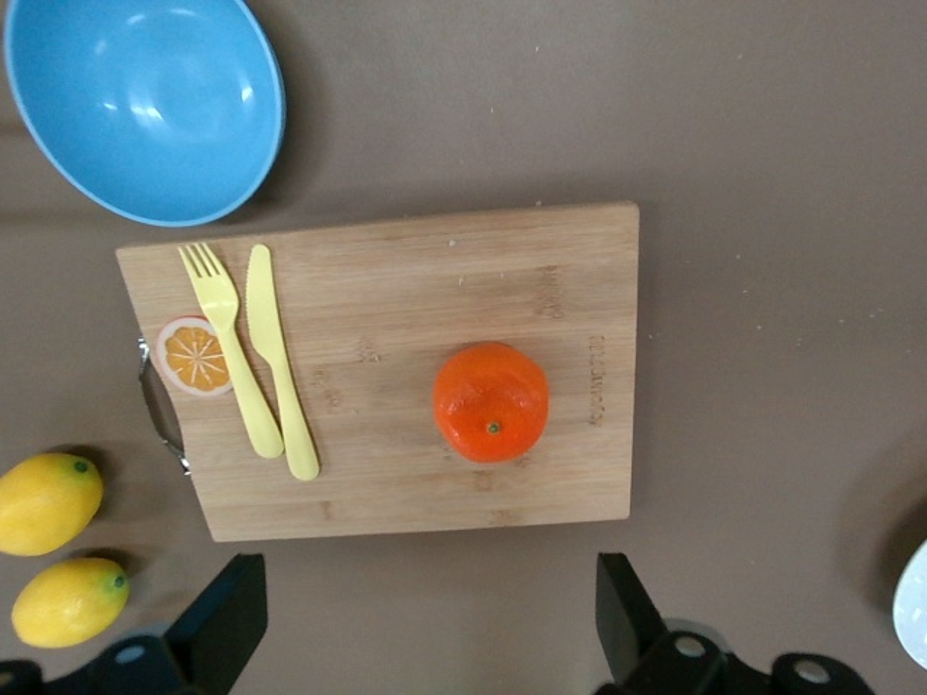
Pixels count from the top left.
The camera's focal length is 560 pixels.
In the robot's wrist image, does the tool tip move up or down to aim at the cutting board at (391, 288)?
up
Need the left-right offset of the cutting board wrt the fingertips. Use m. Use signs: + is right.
-0.039
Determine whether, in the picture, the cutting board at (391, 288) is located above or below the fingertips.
above
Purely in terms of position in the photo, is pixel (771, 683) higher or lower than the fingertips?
lower
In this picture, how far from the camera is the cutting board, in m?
0.361
